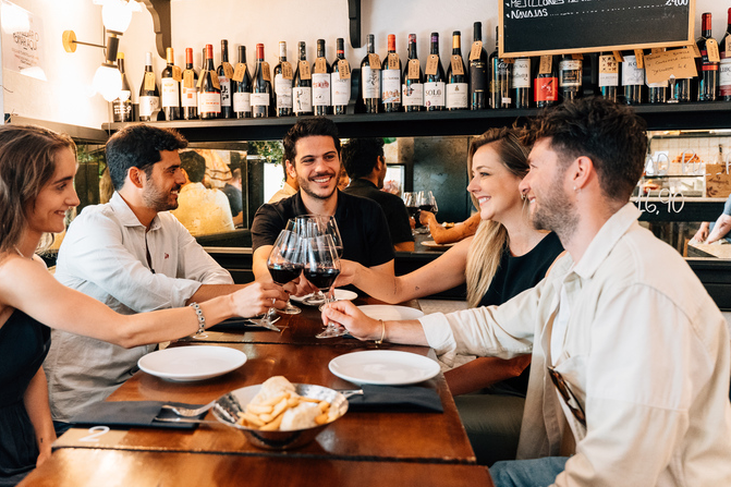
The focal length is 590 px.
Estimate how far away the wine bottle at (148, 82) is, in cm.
334.6
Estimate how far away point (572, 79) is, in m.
2.83
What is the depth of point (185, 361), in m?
1.27
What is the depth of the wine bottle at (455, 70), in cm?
295.3
